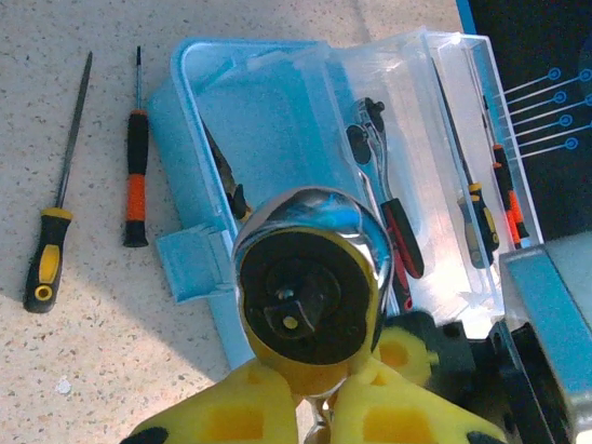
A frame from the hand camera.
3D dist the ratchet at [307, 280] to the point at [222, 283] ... 20.3 cm
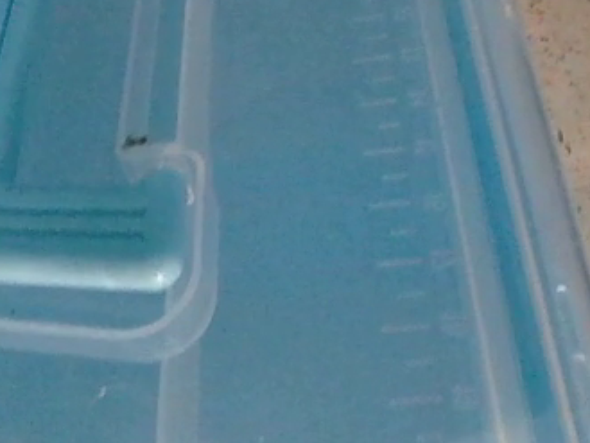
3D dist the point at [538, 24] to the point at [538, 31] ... 0.4 cm
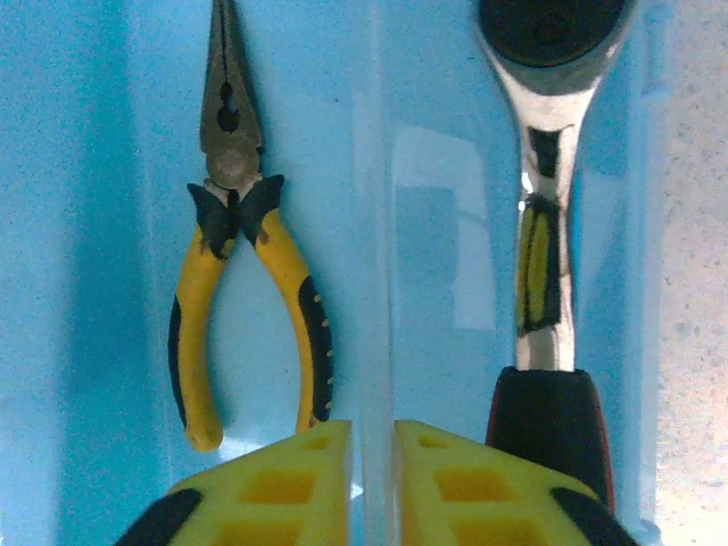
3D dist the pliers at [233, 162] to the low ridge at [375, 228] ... 5.6 cm
